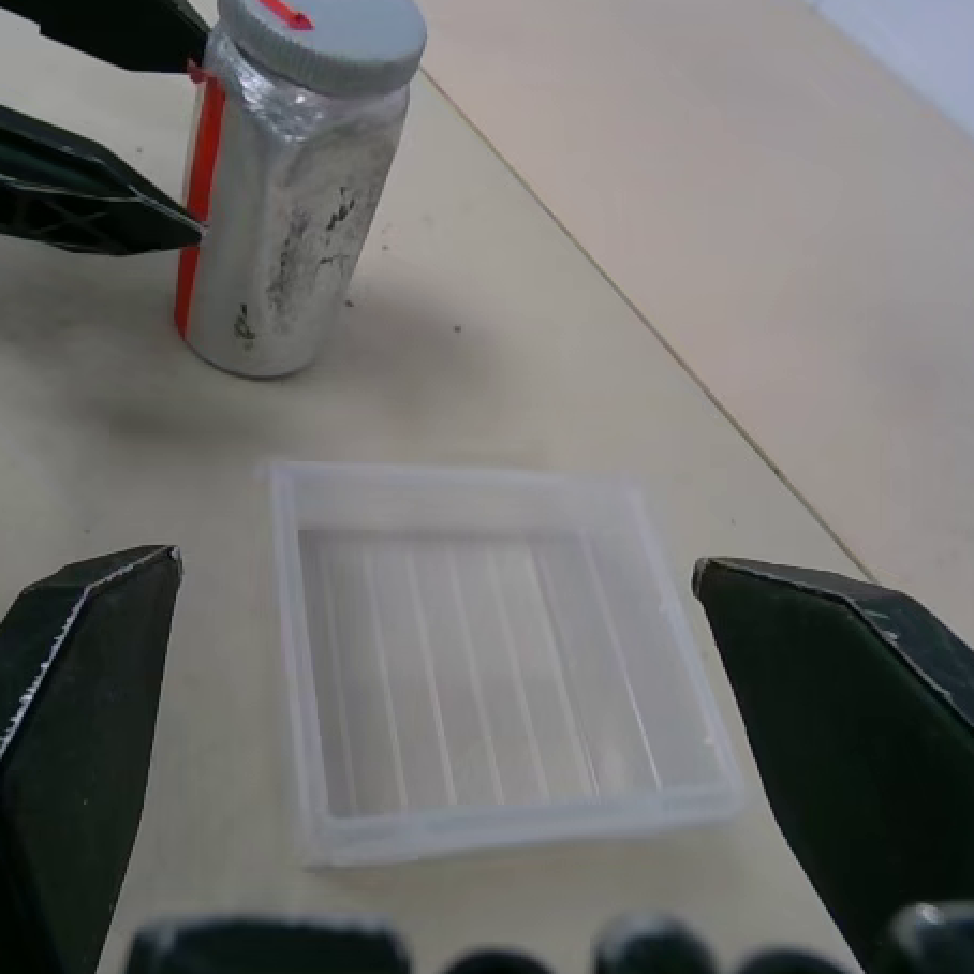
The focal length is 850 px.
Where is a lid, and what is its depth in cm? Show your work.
Pixel: (337, 35)
Edges: (232, 38), (425, 38)
Apparent size = 425 − 232 = 193 px
True size ≈ 4.6 cm
Depth = focal length × true size / apparent size = 850 × 4.6 / 193 = 20.3 cm
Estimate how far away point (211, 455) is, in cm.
24.4
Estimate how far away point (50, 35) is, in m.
0.23
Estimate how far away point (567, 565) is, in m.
0.26
